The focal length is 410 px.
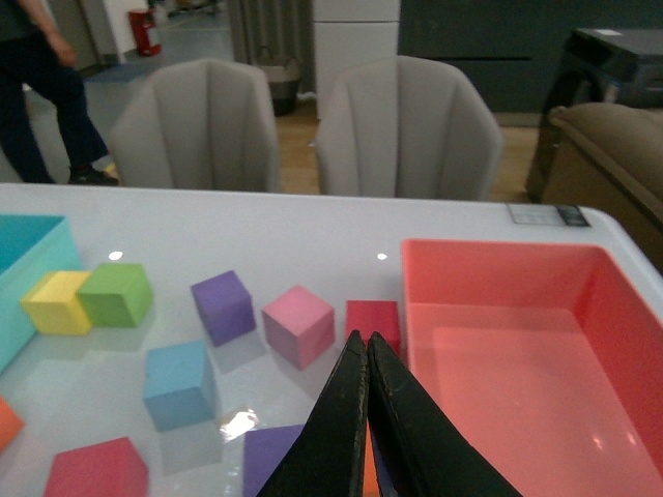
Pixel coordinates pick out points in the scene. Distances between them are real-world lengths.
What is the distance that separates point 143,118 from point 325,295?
790 millimetres

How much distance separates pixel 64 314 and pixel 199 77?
0.757 m

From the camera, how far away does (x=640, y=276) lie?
2.036 feet

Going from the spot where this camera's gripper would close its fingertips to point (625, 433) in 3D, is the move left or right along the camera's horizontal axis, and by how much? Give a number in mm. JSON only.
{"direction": "right", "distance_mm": 291}

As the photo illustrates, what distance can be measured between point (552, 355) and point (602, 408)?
0.076m

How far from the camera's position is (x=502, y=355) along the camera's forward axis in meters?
0.500

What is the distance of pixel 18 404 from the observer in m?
0.457

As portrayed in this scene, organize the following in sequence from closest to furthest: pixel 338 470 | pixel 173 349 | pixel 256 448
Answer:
pixel 338 470 < pixel 256 448 < pixel 173 349

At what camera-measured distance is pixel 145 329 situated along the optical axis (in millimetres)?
546

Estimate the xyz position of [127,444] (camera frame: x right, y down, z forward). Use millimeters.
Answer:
(-178, 167, 357)

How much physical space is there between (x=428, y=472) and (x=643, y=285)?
0.704 meters

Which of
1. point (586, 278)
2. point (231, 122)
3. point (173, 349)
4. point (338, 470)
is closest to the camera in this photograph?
point (338, 470)

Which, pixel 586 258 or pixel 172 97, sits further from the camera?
pixel 172 97

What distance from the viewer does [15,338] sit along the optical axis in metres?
0.502

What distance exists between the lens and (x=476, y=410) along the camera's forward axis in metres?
0.441

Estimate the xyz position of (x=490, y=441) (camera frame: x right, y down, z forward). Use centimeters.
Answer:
(16.0, 19.0, 41.3)

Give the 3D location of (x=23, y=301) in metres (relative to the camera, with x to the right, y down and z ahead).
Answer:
(-0.381, 0.060, 0.505)

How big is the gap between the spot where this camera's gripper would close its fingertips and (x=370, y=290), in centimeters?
50.5

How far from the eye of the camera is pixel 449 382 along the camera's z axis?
470 millimetres

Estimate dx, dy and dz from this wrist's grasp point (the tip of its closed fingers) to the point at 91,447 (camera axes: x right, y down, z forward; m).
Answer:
(-0.215, 0.145, 0.252)

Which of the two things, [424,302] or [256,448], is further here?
[424,302]

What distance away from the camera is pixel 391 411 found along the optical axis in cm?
7.3

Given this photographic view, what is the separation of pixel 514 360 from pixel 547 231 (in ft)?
1.097

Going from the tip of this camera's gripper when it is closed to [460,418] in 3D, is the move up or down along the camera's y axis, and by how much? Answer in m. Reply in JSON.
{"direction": "down", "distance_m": 0.152}

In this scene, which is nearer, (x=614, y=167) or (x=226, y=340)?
(x=226, y=340)

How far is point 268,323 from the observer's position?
1.603ft

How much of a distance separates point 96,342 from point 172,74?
0.785 metres
